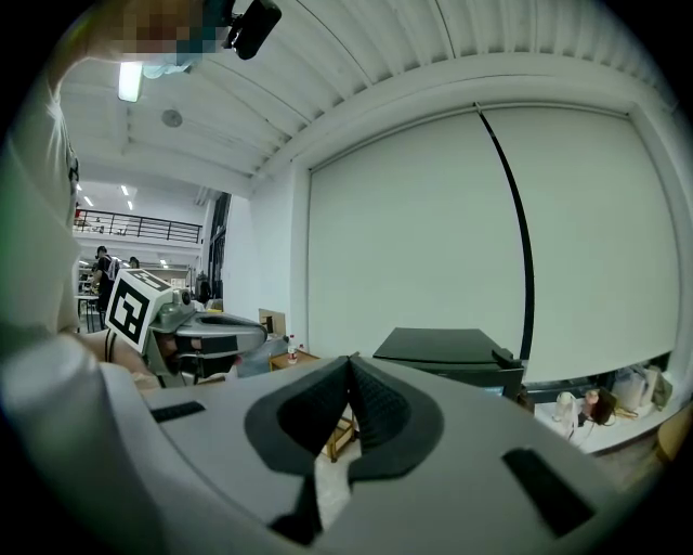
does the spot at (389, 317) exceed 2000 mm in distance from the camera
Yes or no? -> No.
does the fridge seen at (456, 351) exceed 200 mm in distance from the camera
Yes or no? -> Yes.
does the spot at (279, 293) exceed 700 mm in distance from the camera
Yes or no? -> Yes.
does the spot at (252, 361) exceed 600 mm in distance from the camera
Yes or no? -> Yes.
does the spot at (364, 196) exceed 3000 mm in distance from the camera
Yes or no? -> No.
